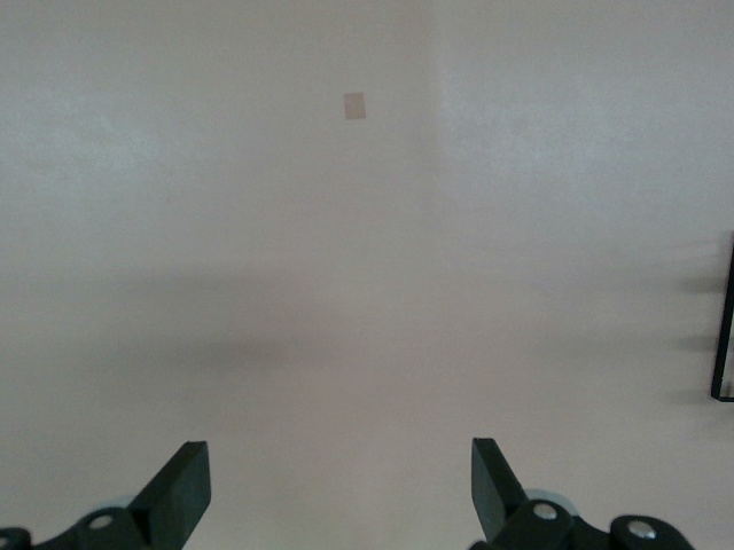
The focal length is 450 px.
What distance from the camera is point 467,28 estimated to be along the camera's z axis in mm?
508

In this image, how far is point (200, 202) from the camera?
0.545m

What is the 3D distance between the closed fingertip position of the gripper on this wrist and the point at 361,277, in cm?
40.2

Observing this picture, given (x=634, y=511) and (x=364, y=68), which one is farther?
(x=634, y=511)

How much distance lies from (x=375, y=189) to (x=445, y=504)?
443 mm

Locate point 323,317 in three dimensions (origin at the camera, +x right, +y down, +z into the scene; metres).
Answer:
(-0.060, 0.049, 0.571)

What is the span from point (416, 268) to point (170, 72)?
1.230ft

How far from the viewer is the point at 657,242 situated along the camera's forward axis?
55.1 cm

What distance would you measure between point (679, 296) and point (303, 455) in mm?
536

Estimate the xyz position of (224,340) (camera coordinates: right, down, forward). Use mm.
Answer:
(-190, 79, 577)

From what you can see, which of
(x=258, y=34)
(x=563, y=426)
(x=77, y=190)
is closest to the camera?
(x=258, y=34)

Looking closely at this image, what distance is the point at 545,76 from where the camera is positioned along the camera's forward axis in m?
0.517

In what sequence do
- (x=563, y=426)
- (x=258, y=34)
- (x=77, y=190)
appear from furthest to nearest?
(x=563, y=426) > (x=77, y=190) > (x=258, y=34)

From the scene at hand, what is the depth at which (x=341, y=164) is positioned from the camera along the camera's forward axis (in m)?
0.536

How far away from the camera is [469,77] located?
0.518 meters

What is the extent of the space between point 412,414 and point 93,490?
45.9 cm

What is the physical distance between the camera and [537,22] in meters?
0.506

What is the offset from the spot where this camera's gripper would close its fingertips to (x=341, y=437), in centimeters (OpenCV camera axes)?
(-2.9, 15.1, 43.6)

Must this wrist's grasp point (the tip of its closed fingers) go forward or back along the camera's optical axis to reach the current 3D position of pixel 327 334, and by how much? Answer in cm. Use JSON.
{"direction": "forward", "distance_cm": 41.0}

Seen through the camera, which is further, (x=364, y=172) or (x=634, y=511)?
(x=634, y=511)

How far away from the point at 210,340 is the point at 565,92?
21.05 inches

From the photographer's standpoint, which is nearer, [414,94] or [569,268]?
[414,94]

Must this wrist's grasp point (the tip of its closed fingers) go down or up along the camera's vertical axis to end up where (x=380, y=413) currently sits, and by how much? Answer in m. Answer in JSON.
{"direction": "down", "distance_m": 0.116}

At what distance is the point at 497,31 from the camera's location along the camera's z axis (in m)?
0.508

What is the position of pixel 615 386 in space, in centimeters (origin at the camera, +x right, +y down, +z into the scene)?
(32.5, 14.2, 58.6)

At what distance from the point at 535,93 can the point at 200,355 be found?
0.529 m

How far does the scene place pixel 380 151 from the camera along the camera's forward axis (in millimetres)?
533
